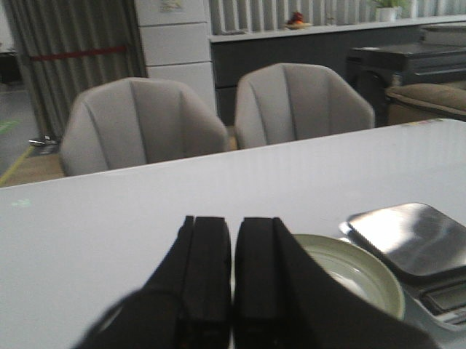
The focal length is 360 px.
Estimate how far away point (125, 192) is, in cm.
74.4
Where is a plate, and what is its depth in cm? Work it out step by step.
Pixel: (348, 263)
Endpoints: (310, 235), (404, 304)
Size in the image = √((404 − 310)² + (304 − 235)²) = 117 px
Actual size ≈ 14.7 cm
Distance = focal length × actual size / size in the image = 360 × 14.7 / 117 = 45.2 cm
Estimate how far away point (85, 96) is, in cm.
108.4
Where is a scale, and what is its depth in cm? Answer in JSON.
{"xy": [418, 241], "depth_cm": 45.2}
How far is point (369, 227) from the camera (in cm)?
48.7
